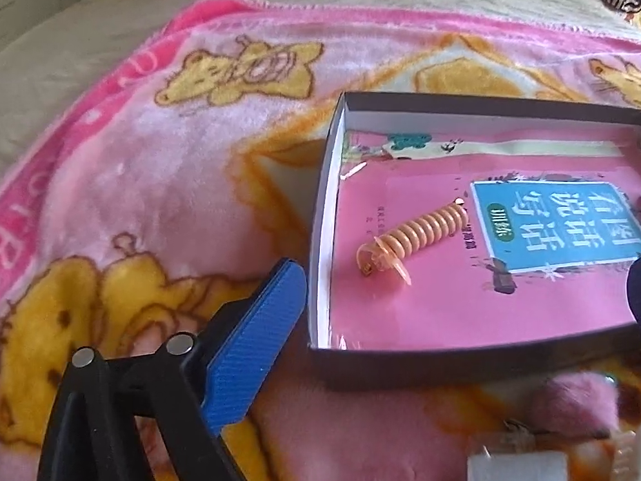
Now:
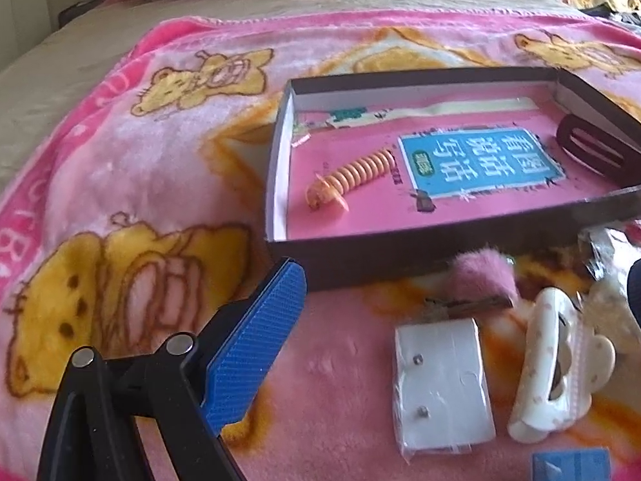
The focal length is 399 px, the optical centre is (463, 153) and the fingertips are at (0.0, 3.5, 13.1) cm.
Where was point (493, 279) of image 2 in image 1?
[597, 414]
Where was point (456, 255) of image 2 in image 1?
[548, 370]
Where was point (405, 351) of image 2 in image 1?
out of view
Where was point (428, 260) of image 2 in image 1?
[509, 368]
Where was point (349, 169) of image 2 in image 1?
[413, 227]
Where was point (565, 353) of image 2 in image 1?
out of view
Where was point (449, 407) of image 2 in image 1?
out of view
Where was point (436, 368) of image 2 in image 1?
out of view
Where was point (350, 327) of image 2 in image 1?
[408, 445]
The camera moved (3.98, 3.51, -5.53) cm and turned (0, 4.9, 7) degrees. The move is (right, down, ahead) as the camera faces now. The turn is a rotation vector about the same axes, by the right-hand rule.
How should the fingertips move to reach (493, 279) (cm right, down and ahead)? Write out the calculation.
Match in image 1: (597, 414)
Lens distortion: too large to triangulate
Depth by eye: about 18.5 cm
Right of the camera: about 1.5 cm
Down from the camera: about 6.1 cm
Offset = (right, down, depth) - fingertips = (1.5, 6.1, 18.5) - (0.0, 3.5, 13.1) = (1.5, 2.6, 5.4) cm
Would the fingertips close on that exact spot? no
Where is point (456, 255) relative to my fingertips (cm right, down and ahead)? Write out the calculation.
Match in image 1: (548, 370)
Lens distortion: too large to triangulate
Depth by eye: about 22.0 cm
Right of the camera = (x - centre x) * depth / focal length = (456 - 463) * 22.0 / 399 = -0.4 cm
Down from the camera = (y - centre y) * depth / focal length = (255 - 153) * 22.0 / 399 = 5.6 cm
Offset = (right, down, depth) - fingertips = (-0.4, 5.6, 22.0) - (0.0, 3.5, 13.1) = (-0.4, 2.1, 8.9) cm
Would the fingertips close on that exact spot? no
